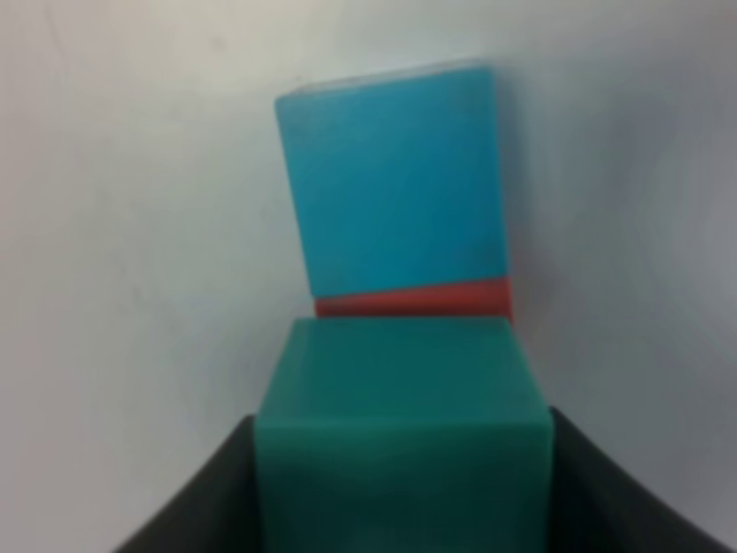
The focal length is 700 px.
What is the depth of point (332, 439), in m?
0.114
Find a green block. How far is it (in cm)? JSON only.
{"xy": [403, 427], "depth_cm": 11.3}
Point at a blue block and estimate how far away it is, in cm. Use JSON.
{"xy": [392, 183], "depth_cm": 14.2}
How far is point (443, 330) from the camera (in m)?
0.143
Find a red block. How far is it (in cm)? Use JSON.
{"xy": [415, 303], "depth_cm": 15.0}
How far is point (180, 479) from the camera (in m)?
0.109
